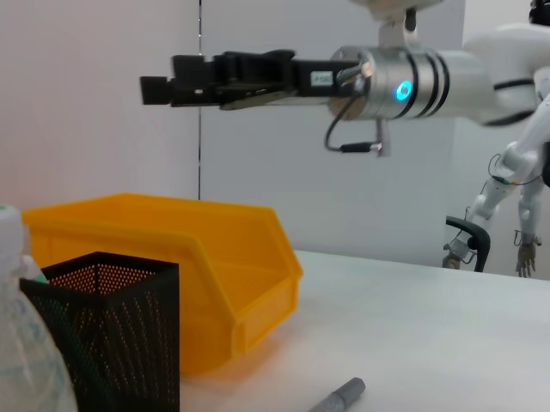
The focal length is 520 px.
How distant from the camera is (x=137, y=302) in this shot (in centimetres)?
31.0

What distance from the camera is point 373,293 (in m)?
0.633

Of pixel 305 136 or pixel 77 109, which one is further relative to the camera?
pixel 305 136

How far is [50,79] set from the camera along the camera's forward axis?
568 mm

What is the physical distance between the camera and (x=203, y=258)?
1.255 feet

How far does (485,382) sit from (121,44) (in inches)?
21.92

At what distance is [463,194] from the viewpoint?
7.293ft

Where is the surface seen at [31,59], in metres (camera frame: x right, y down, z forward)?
(-0.244, -0.153, 0.543)

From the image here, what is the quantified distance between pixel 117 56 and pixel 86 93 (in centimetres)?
7.5

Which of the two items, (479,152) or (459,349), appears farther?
(479,152)

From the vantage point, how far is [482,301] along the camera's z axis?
2.024ft

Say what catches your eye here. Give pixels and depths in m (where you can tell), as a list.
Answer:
- pen holder (112, 326): 0.291 m
- trash can (216, 257)

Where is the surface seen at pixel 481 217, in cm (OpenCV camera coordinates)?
(70.6, 3.1, 174.9)

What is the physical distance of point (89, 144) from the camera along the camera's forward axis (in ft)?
2.073

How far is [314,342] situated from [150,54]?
0.458 m

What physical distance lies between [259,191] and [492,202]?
3.776 feet

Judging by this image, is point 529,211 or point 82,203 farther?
point 529,211

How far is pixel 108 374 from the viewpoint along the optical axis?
0.963ft
